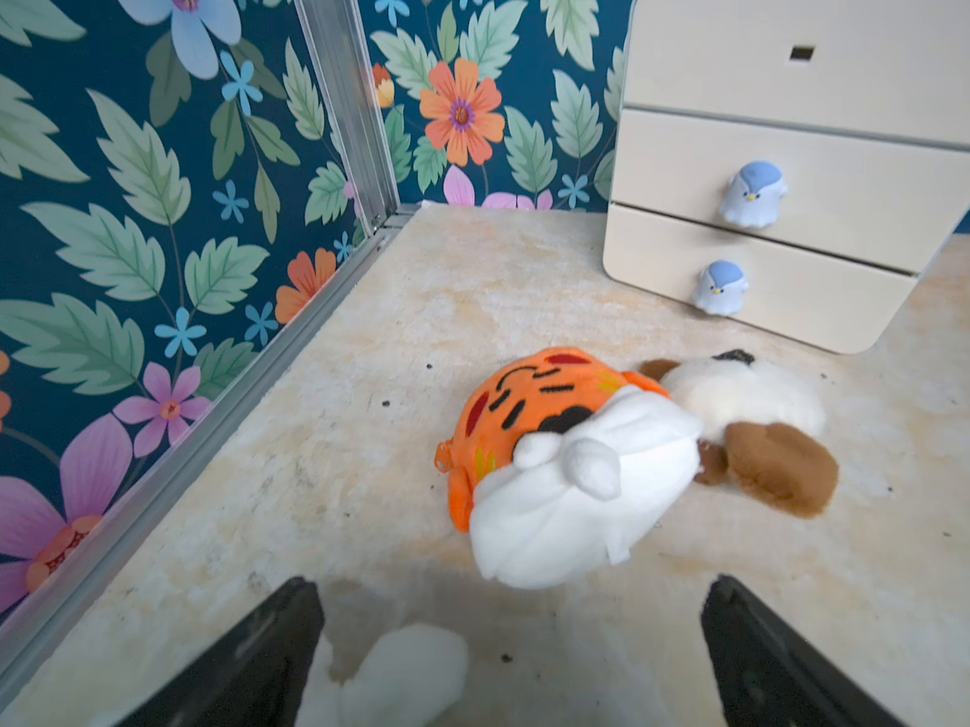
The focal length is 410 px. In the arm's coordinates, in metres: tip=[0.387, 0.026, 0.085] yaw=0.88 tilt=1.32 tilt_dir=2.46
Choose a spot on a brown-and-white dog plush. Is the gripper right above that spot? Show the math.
Brown-and-white dog plush: pixel (755, 403)
Going straight down, the gripper lands at: (526, 686)
Gap right in the image ≈ 0.106 m
Gap up in the image ≈ 0.089 m
Image right, in the arm's axes = (cos(yaw), sin(yaw)) = (cos(0.88), sin(0.88)) = (0.637, 0.771)
Image up, in the arm's axes = (-sin(yaw), cos(yaw)) = (-0.771, 0.637)
Move = gap right × image right + gap up × image up = 0.106 × (0.637, 0.771) + 0.089 × (-0.771, 0.637) = (-0.001, 0.138) m
New position = tip + move = (0.387, 0.026) + (-0.001, 0.138) = (0.386, 0.164) m
Length of the move = √((-0.001)² + 0.138²) = 0.138 m
Lined up (within 0.02 m)? 0.138 ≥ 0.02, so no
